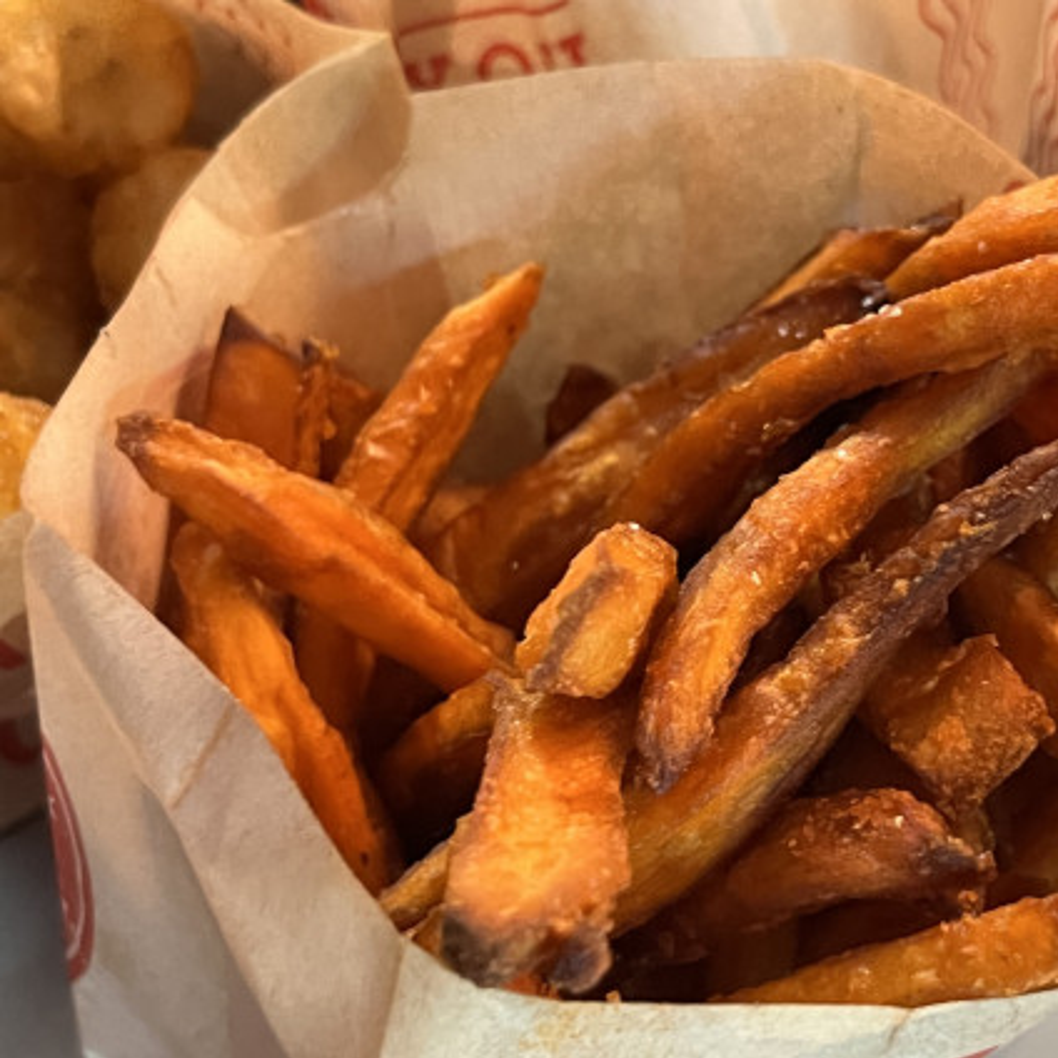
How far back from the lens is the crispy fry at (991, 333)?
233 mm
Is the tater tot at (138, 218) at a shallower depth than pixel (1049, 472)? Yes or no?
no
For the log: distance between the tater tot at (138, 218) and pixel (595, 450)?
71 mm
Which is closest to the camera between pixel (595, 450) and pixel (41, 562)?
pixel (41, 562)
